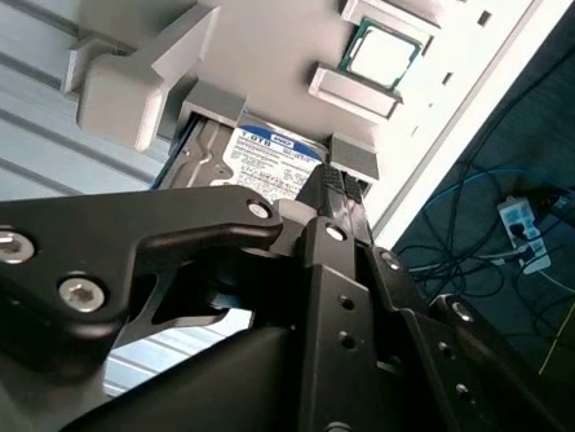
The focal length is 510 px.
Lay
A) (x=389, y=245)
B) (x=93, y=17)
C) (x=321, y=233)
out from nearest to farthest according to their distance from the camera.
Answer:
(x=321, y=233) → (x=93, y=17) → (x=389, y=245)

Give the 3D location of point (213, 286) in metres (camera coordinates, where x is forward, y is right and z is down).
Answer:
(0.109, -0.016, 0.015)

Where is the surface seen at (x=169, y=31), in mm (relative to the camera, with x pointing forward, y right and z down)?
(248, -56, -88)

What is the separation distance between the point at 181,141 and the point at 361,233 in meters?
0.171

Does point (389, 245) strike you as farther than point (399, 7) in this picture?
Yes

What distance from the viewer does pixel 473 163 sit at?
1218mm

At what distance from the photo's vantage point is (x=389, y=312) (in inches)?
4.19

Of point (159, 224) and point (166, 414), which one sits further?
point (159, 224)

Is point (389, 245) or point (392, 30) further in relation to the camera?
point (389, 245)

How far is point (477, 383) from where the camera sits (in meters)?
0.088

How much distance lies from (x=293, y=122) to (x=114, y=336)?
27.9 centimetres

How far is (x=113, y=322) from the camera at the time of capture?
7.1cm

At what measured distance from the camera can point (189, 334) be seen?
18.07 inches

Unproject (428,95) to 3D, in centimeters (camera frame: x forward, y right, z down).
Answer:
(32.1, 8.9, -7.6)

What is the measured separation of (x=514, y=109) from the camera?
44.95 inches

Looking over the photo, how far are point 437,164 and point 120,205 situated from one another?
0.961 ft

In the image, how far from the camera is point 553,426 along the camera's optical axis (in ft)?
0.302

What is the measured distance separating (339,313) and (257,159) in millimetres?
205

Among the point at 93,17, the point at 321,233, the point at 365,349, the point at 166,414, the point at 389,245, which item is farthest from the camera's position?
the point at 389,245

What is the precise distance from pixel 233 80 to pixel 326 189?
19.9 cm

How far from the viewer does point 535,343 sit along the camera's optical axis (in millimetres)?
1480

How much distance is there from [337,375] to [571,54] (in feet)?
3.988

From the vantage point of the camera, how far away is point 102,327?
70 millimetres
